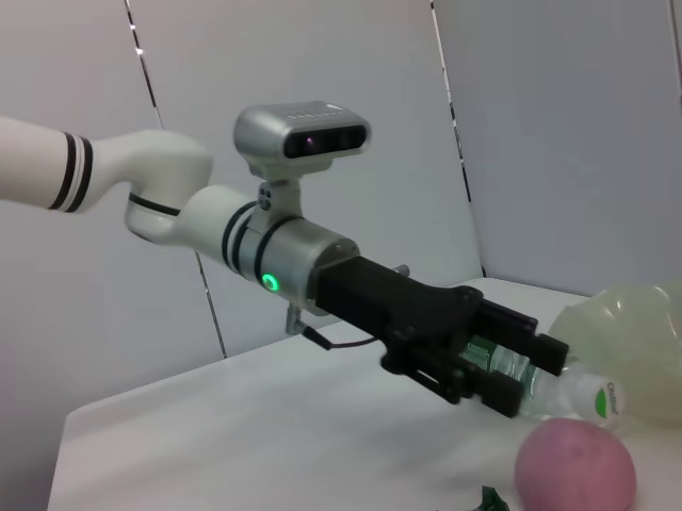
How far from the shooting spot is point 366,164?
2.951ft

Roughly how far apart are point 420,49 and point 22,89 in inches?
20.18

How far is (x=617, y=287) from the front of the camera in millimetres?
570

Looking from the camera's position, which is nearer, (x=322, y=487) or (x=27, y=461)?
(x=322, y=487)

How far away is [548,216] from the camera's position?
79.1 cm

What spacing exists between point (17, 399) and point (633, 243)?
28.73 inches

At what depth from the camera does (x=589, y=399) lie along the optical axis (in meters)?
0.435

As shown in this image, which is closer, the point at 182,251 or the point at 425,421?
the point at 425,421

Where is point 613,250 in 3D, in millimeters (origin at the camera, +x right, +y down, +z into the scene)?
(285, -7, 699)

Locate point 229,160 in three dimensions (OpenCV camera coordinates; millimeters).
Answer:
(-155, -127, 844)

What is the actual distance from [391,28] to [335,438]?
1.933ft

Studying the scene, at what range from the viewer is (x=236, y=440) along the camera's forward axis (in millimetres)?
586

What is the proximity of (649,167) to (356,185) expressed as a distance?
1.282ft

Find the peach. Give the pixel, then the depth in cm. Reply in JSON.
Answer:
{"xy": [577, 468], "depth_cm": 35.3}

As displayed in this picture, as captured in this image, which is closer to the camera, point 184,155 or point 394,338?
point 394,338

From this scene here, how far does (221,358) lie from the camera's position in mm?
859

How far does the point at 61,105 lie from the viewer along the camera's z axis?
77.7cm

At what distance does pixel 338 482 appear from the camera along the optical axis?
0.469 m
